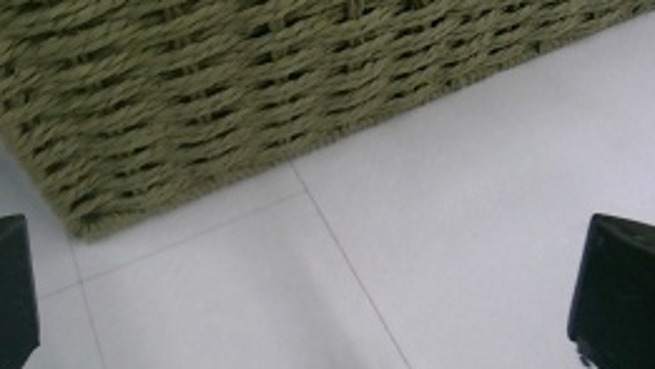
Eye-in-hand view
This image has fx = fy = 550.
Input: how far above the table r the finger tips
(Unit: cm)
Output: 8.1 cm
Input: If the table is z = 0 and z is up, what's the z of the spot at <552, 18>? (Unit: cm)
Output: 2.3 cm
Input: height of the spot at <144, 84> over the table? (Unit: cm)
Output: 6.4 cm
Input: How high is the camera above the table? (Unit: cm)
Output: 18.1 cm
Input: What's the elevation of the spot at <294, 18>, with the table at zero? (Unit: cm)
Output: 6.9 cm
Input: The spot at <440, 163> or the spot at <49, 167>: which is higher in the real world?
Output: The spot at <49, 167>
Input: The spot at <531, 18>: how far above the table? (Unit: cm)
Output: 2.6 cm
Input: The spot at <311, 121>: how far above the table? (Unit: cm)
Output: 2.2 cm
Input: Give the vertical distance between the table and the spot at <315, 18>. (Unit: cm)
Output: 6.7 cm
